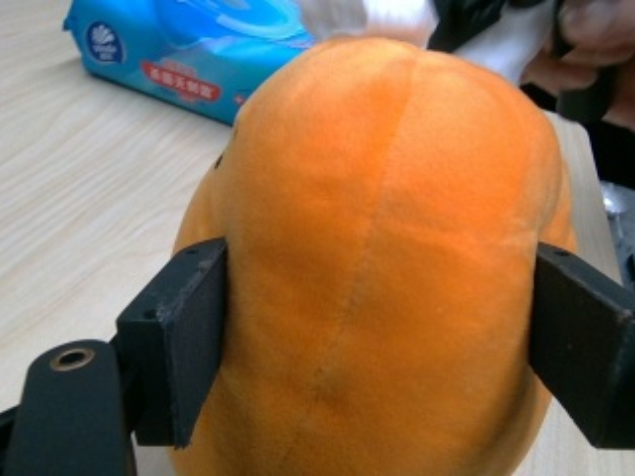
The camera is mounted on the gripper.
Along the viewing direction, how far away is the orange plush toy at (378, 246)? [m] 0.072m
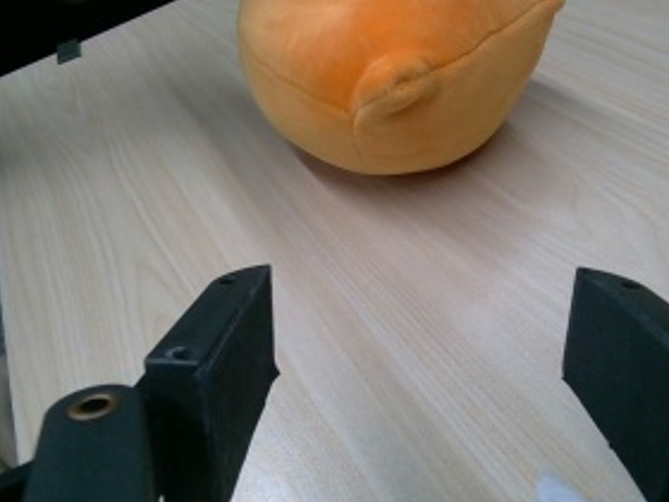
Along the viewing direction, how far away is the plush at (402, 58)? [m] 0.186m
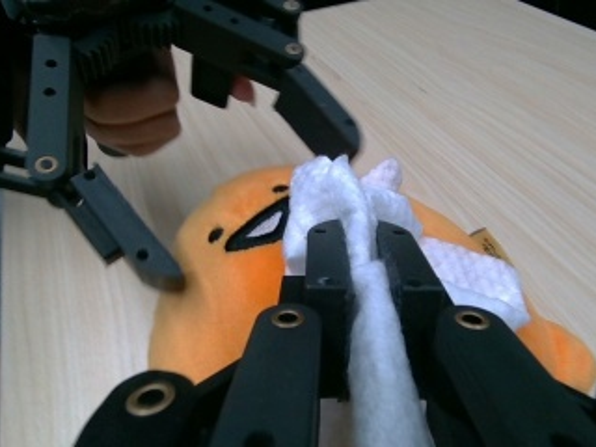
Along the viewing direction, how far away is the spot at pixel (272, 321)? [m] 0.067m
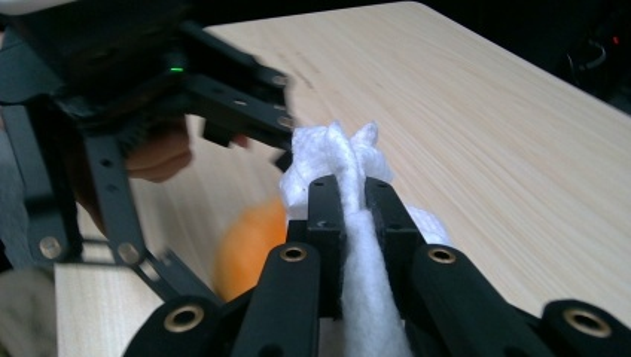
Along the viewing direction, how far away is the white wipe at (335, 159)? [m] 0.120m
